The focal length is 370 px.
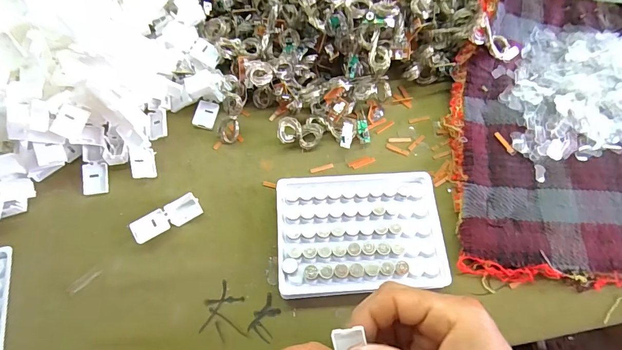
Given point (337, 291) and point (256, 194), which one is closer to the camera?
point (337, 291)

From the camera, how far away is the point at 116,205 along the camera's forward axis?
12.52 inches

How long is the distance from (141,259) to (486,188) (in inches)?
11.48

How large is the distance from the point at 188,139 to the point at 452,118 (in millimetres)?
248

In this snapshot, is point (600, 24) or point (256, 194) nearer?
point (256, 194)

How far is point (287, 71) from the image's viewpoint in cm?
33.8

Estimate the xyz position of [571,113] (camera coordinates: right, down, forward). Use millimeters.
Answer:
(235, -55, 330)

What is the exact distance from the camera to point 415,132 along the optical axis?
1.143 feet

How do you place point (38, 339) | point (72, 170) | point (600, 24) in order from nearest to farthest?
point (38, 339) < point (72, 170) < point (600, 24)

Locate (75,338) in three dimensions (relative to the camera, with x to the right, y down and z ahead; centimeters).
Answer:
(-17.3, 12.0, 26.8)

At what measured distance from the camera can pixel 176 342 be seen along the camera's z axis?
272 mm

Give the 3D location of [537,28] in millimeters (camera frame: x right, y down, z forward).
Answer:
(228, -147, 368)

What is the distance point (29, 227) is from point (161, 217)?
11.2 cm

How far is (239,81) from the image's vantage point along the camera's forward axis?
1.120 feet

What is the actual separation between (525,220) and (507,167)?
48mm

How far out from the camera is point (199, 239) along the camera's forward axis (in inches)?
12.02

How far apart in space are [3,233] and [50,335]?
0.10 m

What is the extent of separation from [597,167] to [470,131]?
0.357 feet

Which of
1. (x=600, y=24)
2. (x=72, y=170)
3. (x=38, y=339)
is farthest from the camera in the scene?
(x=600, y=24)

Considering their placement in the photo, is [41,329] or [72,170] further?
[72,170]

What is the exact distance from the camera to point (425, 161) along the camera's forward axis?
33.5 centimetres

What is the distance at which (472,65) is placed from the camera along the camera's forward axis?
1.125 feet

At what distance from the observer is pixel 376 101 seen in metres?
0.35
